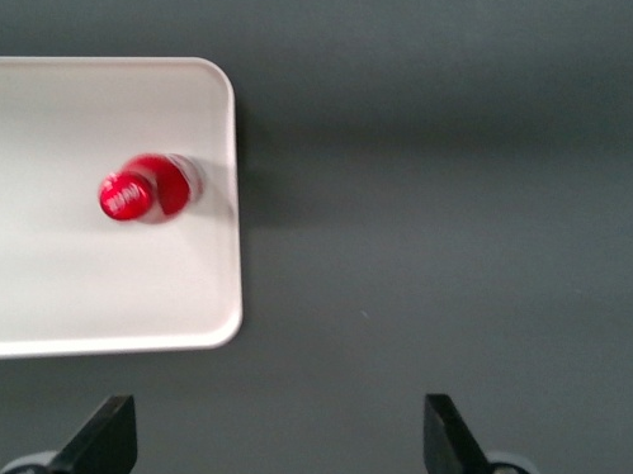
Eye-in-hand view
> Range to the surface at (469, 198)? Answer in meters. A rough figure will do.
0.48
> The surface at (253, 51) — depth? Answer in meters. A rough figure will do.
0.43
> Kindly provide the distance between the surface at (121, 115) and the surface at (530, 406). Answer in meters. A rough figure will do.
0.49
